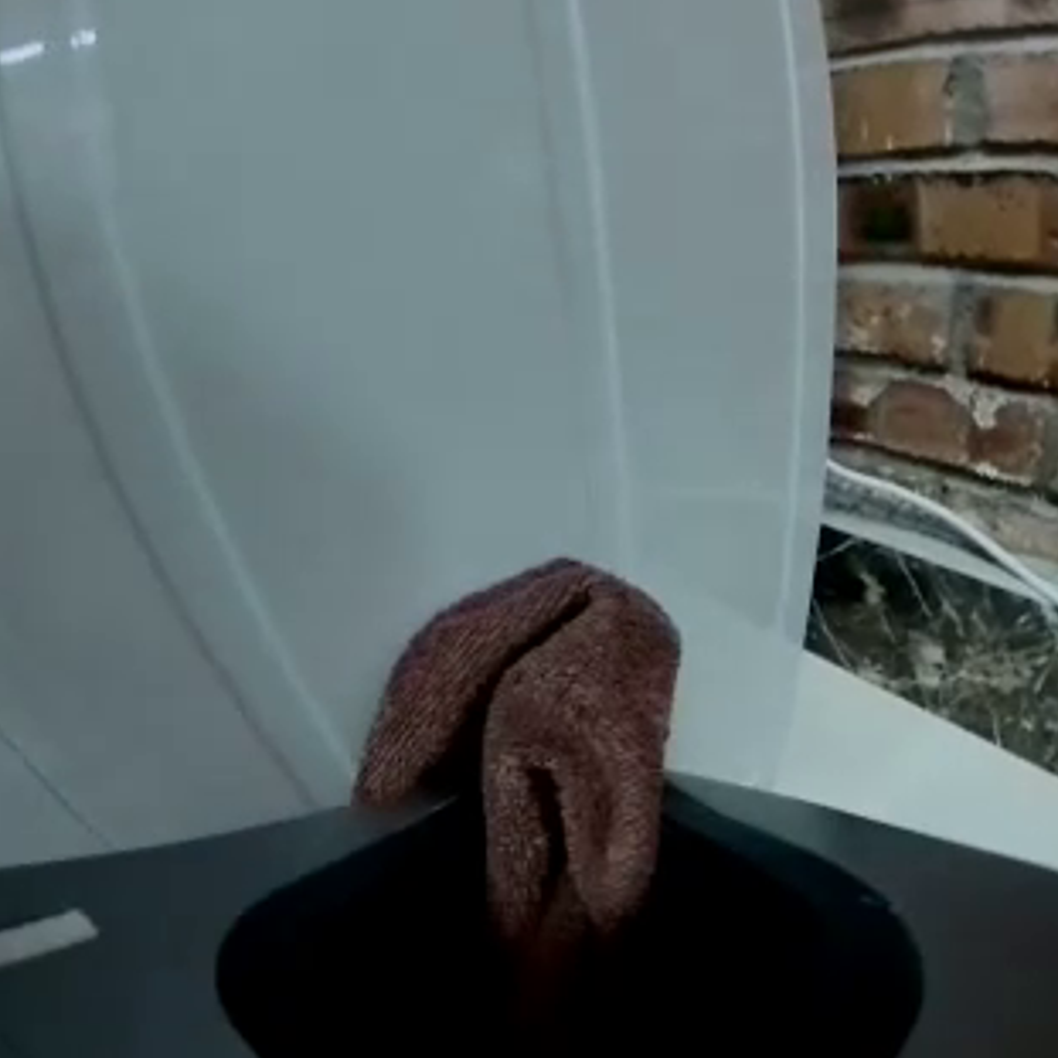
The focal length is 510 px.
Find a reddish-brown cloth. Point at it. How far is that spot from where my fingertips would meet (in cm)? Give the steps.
Where the fingertips would meet: at (545, 761), depth ≈ 10.7 cm
Reddish-brown cloth: at (535, 688), depth ≈ 8.6 cm
Ahead = object depth − fingertip depth = 8.6 − 10.7 = -2.1 cm
Right of the fingertips ≈ 0.0 cm
Down from the fingertips ≈ -2.4 cm
Distance = √(ahead² + right² + down²) = √((-2.1)² + 0.0² + (-2.4)²) = 3.2 cm
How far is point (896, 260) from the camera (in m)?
0.251
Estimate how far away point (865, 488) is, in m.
0.317
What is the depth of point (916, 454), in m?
0.289
